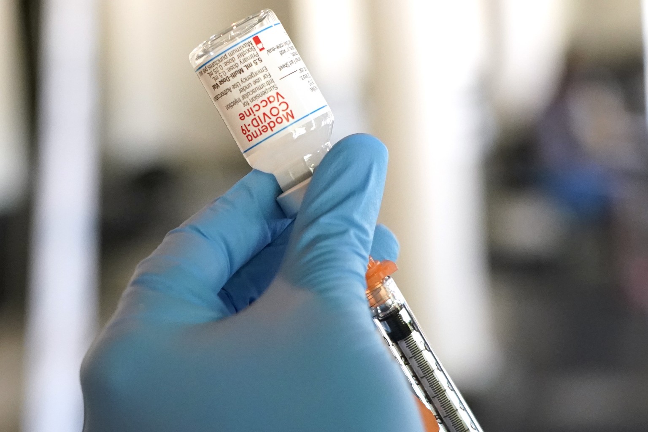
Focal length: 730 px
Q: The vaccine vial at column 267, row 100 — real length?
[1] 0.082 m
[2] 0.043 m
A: 2
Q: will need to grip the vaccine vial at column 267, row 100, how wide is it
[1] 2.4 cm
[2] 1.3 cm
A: 1
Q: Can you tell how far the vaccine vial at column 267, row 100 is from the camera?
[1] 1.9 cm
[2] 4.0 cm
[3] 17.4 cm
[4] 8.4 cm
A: 3
